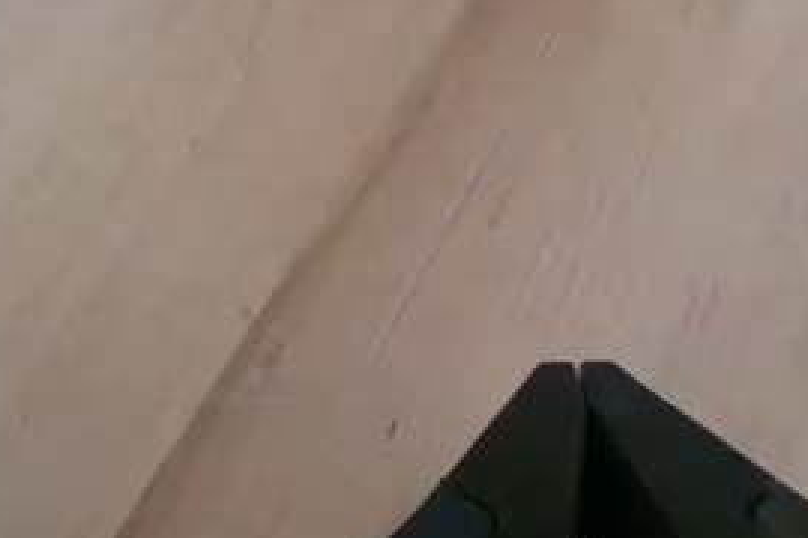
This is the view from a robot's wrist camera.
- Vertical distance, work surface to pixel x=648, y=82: 0.00 meters.
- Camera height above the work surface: 0.13 meters.
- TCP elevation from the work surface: 0.03 meters.
